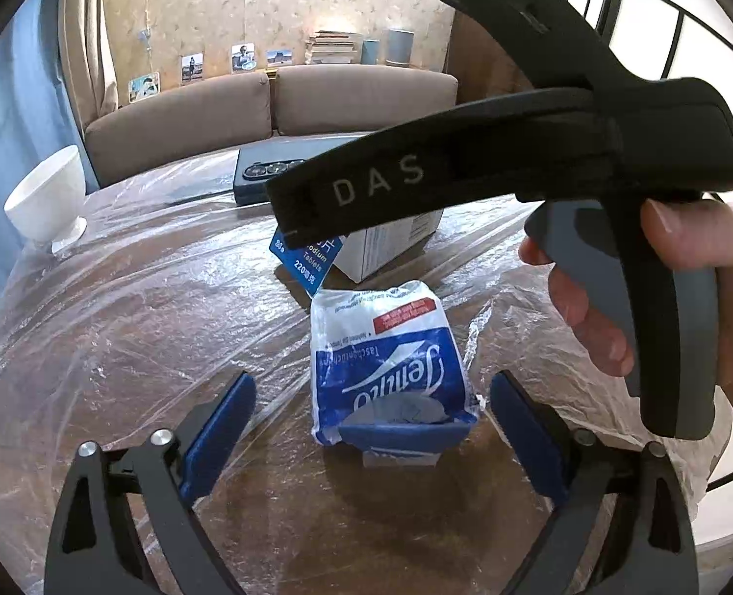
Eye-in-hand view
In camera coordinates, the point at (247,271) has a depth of 6.1 inches.
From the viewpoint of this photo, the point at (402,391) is 3.9 inches away.
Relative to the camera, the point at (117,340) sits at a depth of 4.7 inches.
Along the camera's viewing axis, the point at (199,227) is 6.9 inches out.
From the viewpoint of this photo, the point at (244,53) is 39.6 inches away.
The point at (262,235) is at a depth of 6.8 inches.
